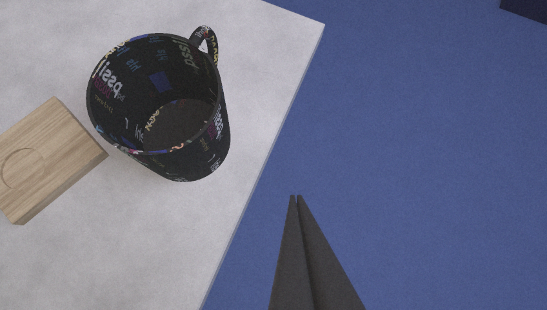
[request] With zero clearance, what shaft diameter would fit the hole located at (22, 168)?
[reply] 39 mm
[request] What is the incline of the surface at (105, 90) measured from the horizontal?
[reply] 89 degrees
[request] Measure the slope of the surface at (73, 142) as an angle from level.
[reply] 0 degrees
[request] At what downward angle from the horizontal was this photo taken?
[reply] 74 degrees
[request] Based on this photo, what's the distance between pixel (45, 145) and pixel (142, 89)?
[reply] 110 mm
